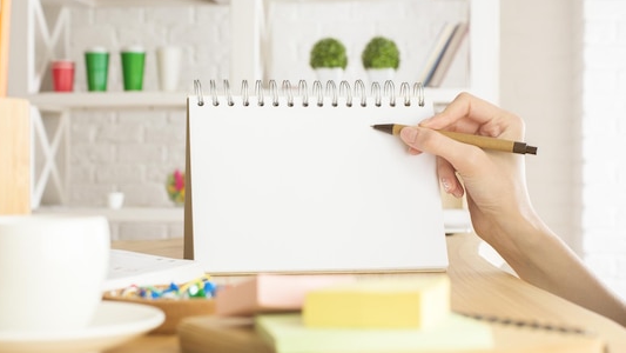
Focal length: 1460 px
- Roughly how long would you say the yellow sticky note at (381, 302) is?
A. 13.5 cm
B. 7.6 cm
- B.
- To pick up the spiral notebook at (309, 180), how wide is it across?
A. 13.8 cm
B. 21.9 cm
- B.
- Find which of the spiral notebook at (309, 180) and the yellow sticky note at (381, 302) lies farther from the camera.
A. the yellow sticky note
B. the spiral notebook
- B.
